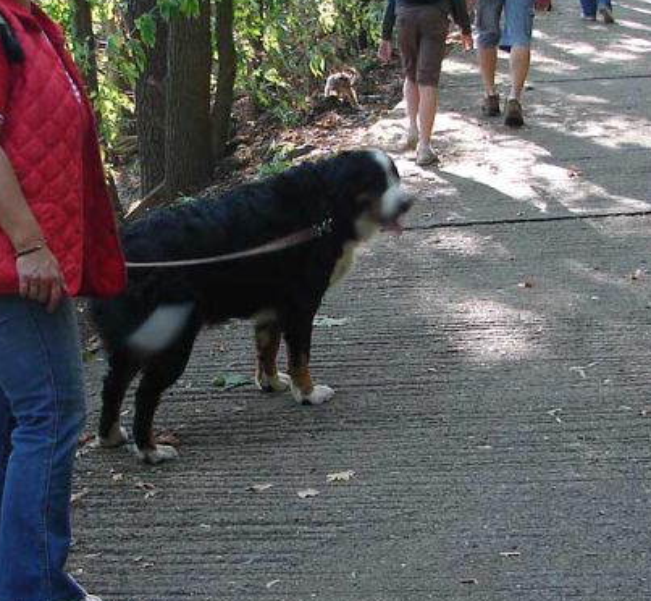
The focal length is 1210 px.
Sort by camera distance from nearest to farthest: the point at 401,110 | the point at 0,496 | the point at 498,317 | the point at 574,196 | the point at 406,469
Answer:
the point at 0,496 → the point at 406,469 → the point at 498,317 → the point at 574,196 → the point at 401,110

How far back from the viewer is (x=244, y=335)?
642 centimetres

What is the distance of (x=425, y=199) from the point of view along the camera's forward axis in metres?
8.23

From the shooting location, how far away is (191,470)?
15.6 feet

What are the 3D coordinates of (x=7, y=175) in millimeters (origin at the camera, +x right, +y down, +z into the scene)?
(-812, -320, 3087)

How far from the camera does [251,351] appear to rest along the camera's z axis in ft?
20.2

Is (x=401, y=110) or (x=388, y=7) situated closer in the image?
(x=388, y=7)

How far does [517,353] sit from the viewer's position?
5.66m

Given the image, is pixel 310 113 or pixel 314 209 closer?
pixel 314 209

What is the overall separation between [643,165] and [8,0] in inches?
243

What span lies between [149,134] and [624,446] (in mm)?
5975

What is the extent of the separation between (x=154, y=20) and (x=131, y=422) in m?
4.13

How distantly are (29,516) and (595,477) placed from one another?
2036 mm

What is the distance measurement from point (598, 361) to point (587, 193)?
286 centimetres

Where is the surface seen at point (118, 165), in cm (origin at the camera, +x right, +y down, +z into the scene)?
(-218, -142, 1271)

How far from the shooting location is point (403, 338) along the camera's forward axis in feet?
19.7

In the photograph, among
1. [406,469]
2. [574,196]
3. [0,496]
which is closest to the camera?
[0,496]

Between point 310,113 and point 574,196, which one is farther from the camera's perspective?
point 310,113

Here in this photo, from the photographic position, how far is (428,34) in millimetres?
8632

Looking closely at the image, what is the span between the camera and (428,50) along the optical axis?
8.62 metres

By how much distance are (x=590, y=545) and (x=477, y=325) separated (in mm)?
2233

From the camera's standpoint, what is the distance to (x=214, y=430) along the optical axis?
5150mm

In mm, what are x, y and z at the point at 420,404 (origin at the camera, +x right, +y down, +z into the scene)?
(410, 446, 5205)
